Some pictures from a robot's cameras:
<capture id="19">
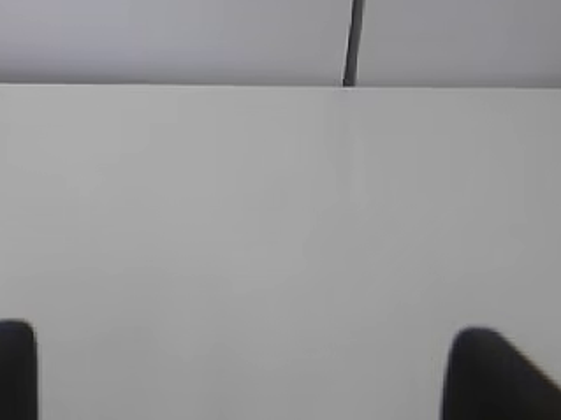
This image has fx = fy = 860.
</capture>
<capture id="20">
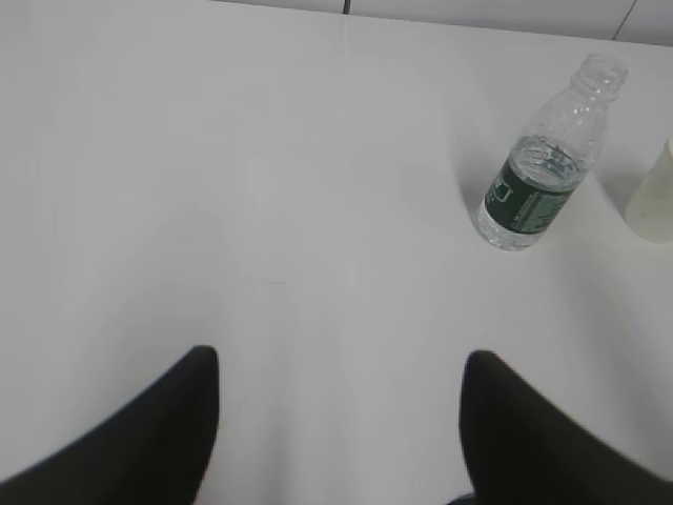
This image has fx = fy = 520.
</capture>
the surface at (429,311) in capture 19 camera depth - 17.3 in.
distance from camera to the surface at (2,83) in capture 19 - 23.4 in.
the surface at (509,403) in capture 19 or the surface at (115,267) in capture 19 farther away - The surface at (115,267) in capture 19.
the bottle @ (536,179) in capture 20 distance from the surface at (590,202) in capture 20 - 5.8 in.
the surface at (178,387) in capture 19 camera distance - 15.7 in.
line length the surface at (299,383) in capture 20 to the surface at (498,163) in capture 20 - 11.7 in.
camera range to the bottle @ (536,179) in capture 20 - 14.6 in.
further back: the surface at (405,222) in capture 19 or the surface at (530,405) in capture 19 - The surface at (405,222) in capture 19.
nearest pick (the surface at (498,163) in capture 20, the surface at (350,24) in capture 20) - The surface at (498,163) in capture 20.
